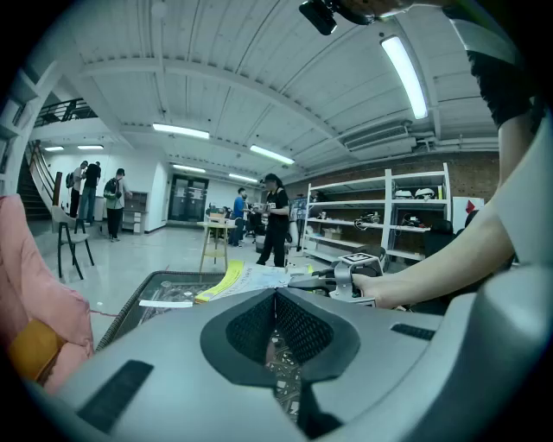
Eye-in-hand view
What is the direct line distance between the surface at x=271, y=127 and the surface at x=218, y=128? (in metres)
roughly 1.271 metres
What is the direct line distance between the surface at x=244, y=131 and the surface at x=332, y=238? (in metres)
roughly 3.224 metres
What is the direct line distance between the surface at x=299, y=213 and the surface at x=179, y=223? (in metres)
roughly 4.869 metres
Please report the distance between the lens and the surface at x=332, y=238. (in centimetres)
roughly 277.9 centimetres
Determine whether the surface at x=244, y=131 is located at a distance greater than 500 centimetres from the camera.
no
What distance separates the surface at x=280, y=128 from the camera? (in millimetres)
roughly 2499 millimetres
